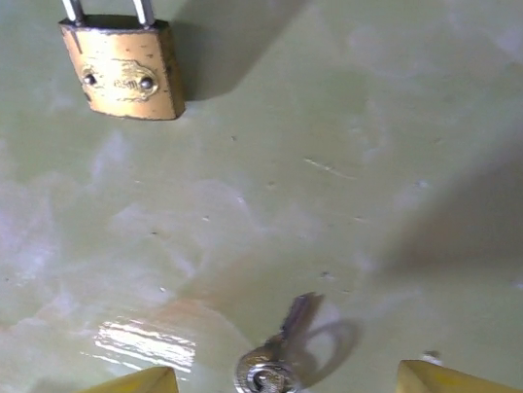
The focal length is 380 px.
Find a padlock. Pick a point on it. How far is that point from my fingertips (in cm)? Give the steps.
Where the fingertips would meet: at (286, 382), depth: about 9.3 cm
Padlock: at (123, 71), depth: about 10.4 cm
Forward = object depth - fingertip depth = 10.4 - 9.3 = 1.1 cm
Right of the fingertips: about -4.5 cm
Down from the fingertips: about -8.2 cm
Total distance = sqrt(forward^2 + right^2 + down^2) = sqrt(1.1^2 + (-4.5)^2 + (-8.2)^2) = 9.4 cm
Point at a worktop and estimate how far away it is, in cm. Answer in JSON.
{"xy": [452, 146], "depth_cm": 11.1}
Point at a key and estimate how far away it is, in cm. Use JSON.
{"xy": [275, 363], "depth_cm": 11.5}
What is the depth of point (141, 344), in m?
0.122
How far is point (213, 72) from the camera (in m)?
0.121
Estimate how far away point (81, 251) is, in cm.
12.6
